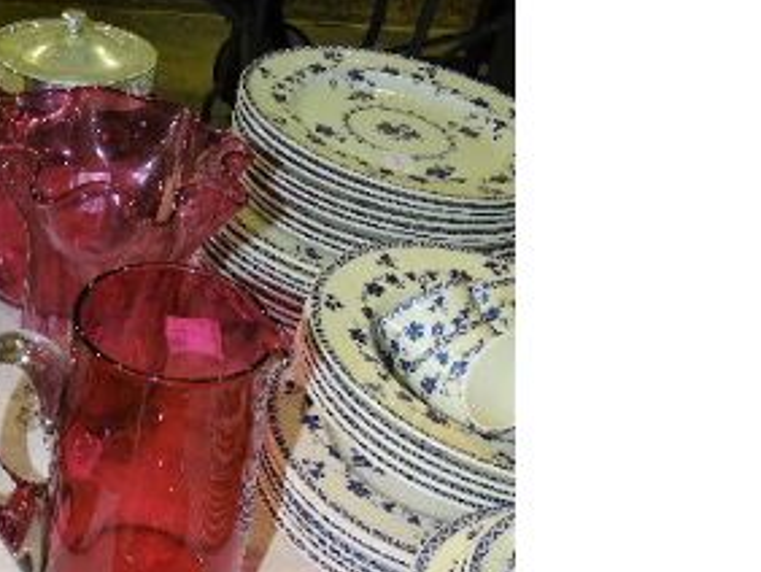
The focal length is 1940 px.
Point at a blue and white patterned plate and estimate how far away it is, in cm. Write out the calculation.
Location: (354, 184)
Edges: (233, 125), (511, 225)
Apparent size = √((511 − 233)² + (225 − 125)²) = 295 px
Physical size ≈ 21.0 cm
Depth = focal length × physical size / apparent size = 1940 × 21.0 / 295 = 138.1 cm
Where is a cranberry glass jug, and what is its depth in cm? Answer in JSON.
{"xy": [133, 449], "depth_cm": 109.4}
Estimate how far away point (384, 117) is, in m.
1.53
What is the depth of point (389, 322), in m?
1.23
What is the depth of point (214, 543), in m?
1.12
